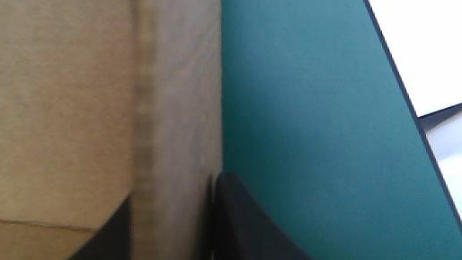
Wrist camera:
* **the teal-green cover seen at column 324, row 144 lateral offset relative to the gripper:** right: 72 millimeters
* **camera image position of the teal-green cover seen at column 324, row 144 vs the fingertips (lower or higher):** higher
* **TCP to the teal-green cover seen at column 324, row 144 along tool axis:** 105 millimeters
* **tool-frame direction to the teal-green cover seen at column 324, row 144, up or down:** down
